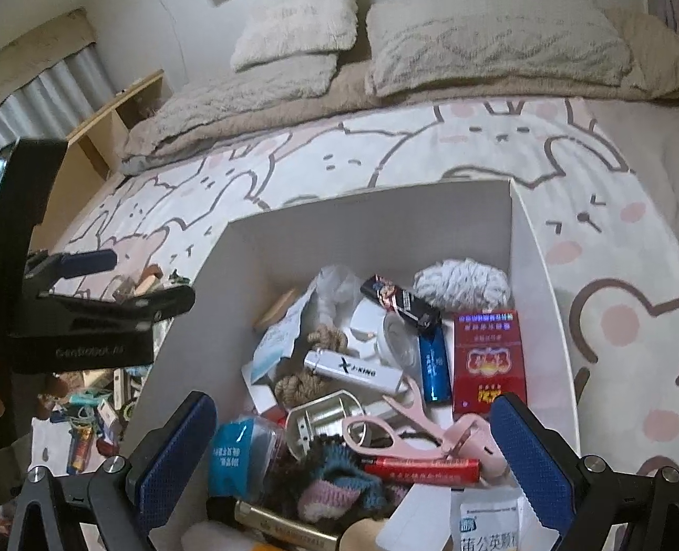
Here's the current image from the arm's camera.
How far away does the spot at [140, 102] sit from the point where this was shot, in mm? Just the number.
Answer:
1194
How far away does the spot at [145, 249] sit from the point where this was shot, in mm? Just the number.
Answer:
612
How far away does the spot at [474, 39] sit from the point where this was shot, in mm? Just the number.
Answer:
540
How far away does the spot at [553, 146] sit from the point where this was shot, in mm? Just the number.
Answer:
400
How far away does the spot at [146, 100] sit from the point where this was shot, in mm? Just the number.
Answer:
1188
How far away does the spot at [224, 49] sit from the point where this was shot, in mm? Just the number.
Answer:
1012
